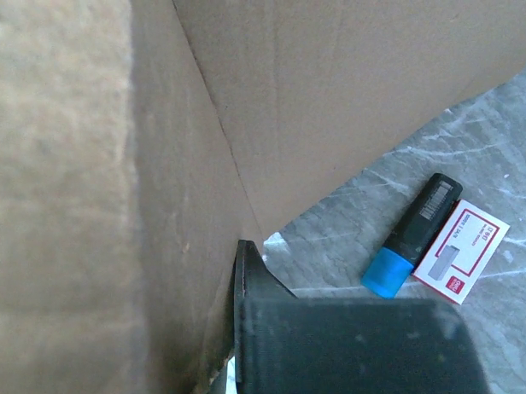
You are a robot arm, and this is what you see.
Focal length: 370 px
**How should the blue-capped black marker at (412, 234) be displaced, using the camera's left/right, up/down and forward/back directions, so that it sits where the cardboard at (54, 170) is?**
14.1 cm to the left; 2.7 cm up; 23.5 cm back

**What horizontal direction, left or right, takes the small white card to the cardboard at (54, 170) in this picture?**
left

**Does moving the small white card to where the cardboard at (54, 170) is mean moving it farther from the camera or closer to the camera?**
closer

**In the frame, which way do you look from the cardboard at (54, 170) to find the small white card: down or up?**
down

